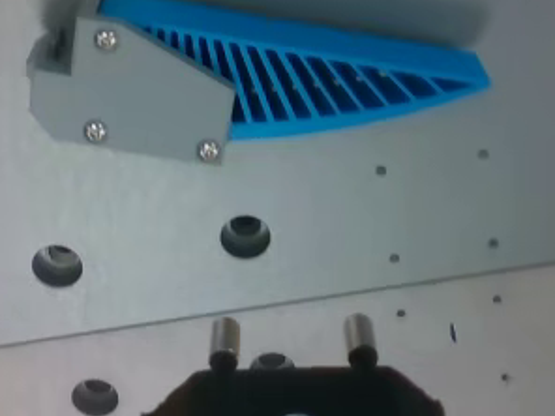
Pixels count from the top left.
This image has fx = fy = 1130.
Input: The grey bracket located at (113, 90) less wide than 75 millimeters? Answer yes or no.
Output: yes
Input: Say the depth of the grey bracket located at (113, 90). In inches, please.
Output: 13.6 inches
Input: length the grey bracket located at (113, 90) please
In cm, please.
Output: 6.1 centimeters
